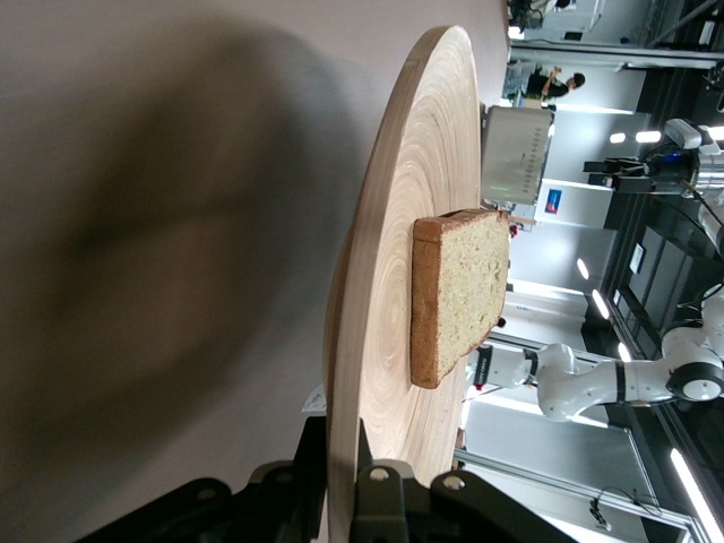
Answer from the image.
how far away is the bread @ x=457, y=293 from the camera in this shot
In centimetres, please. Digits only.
26.4
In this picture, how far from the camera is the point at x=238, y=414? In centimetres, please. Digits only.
21.7
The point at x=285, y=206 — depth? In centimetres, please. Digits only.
22.5
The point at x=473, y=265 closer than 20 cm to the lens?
No.
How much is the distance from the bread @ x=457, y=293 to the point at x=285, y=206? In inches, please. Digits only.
4.5
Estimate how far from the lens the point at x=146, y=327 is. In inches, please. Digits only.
5.8
